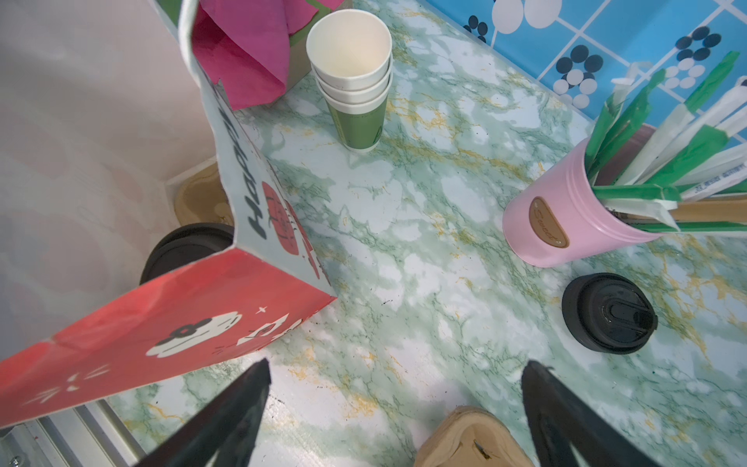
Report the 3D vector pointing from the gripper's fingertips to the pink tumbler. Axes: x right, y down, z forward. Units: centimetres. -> 17.6, -5.1, 17.0
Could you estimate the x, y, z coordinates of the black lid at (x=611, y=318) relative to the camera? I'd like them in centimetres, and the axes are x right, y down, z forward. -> 26.1, 9.9, 30.6
